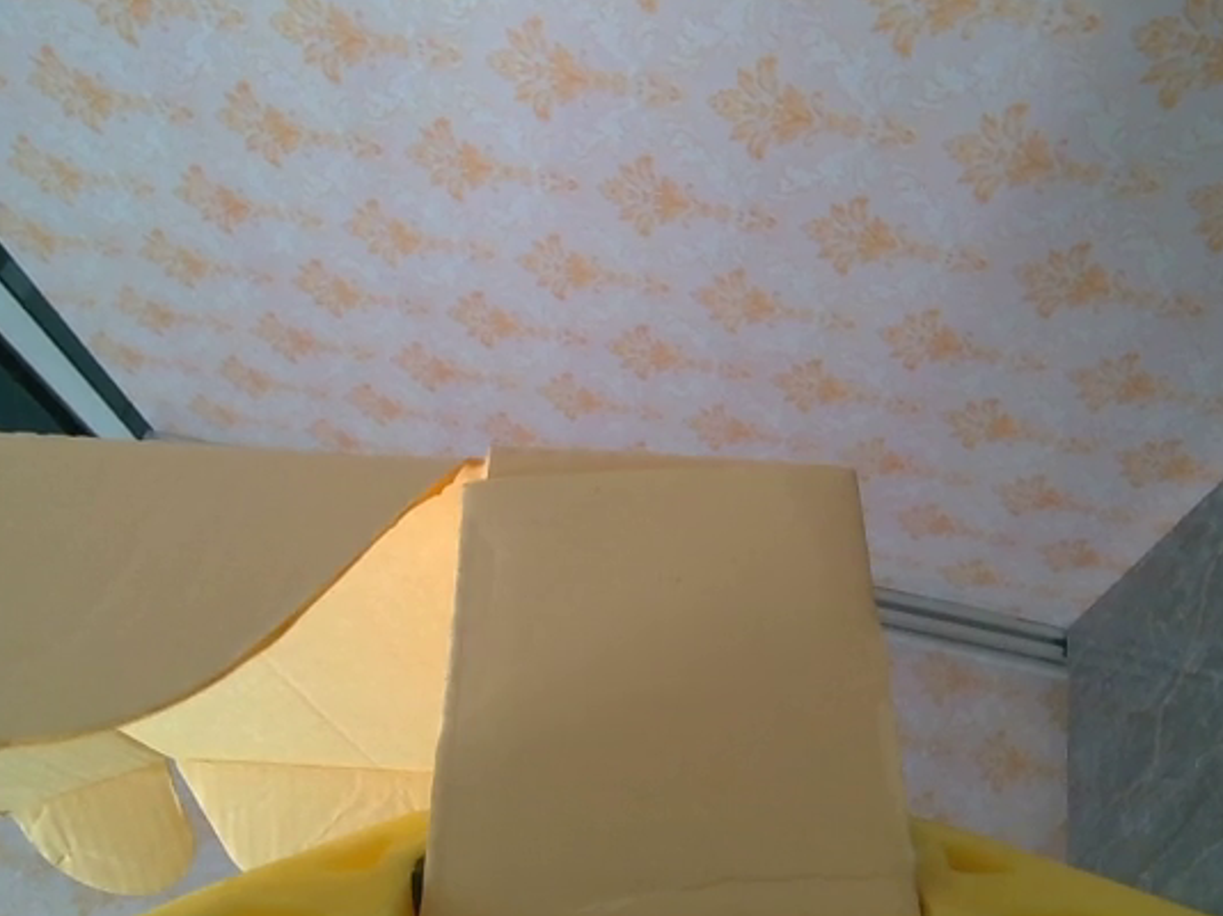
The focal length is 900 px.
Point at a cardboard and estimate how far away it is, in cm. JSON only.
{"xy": [672, 859], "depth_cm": 7.2}
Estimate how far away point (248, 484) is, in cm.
9.9
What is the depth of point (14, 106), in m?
0.59
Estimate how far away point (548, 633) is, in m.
0.08
